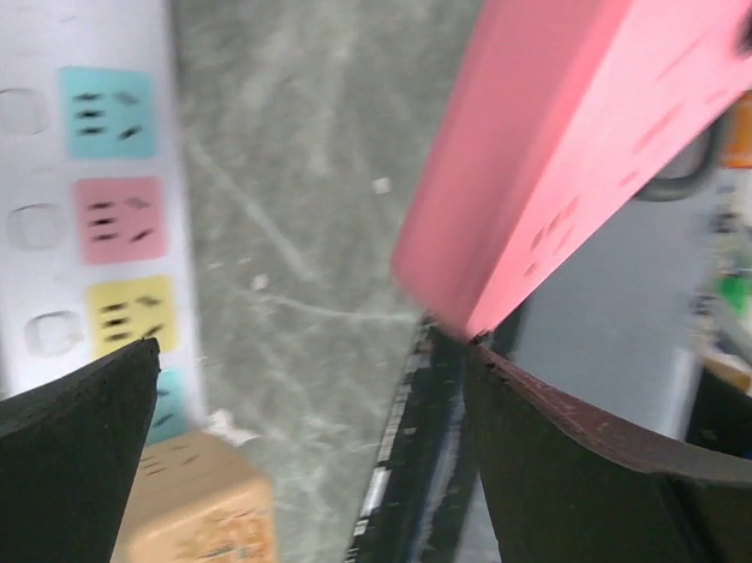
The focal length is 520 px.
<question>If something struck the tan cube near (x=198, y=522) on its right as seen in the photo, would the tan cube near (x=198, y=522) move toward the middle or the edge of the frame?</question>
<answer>the edge</answer>
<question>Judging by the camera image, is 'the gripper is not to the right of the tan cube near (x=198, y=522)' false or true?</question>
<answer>false</answer>
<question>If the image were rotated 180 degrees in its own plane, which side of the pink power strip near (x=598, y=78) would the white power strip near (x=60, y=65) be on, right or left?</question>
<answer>right</answer>
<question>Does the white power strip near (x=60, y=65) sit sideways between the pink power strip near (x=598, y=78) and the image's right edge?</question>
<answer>no</answer>
